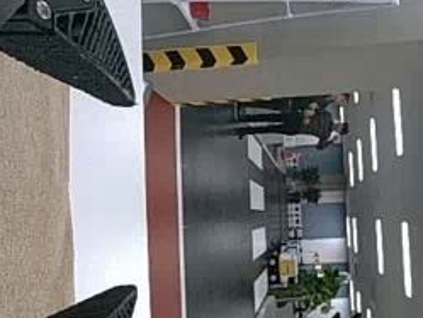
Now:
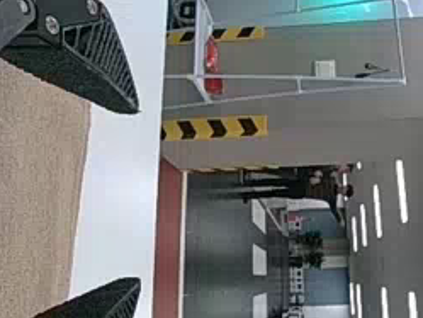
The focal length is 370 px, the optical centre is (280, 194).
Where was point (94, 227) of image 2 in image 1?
[85, 125]
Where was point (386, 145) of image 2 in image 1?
[383, 72]
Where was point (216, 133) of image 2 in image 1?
[205, 63]
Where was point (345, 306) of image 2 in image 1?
[342, 239]
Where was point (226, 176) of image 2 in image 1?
[220, 109]
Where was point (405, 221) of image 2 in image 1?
[400, 154]
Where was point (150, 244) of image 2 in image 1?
[140, 150]
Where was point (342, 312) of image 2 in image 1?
[339, 244]
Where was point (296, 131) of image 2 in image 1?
[287, 59]
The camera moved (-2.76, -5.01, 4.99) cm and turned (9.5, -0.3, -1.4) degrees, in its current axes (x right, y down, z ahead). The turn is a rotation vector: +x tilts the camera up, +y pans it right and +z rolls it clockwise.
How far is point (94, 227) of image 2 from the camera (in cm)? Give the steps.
Same point in image 1: (85, 125)
Lens distortion: small
Corrected for the turn = (85, 125) rotated by (-9.5, 0.3, 1.4) degrees = (92, 183)
Parallax in y = 183 − 227 = -44 px
Pixels from centre = 183 − 194 = -11 px
Depth = (focal length × move down − pixels from centre × move ahead) ÷ parallax = (370 × (-5.01) − (-11) × 4.99) ÷ (-44) = (-1853.7 − (-54.89)) ÷ (-44) = -1798.81 ÷ (-44) = 40.9 cm
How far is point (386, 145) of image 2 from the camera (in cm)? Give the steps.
Same point in image 1: (383, 72)
Lens distortion: small
Corrected for the turn = (383, 72) rotated by (-9.5, 0.3, 1.4) degrees = (383, 139)
Parallax in y = 139 − 145 = -6 px, too small to triangulate
Depth by eye ≈ 252.2 cm
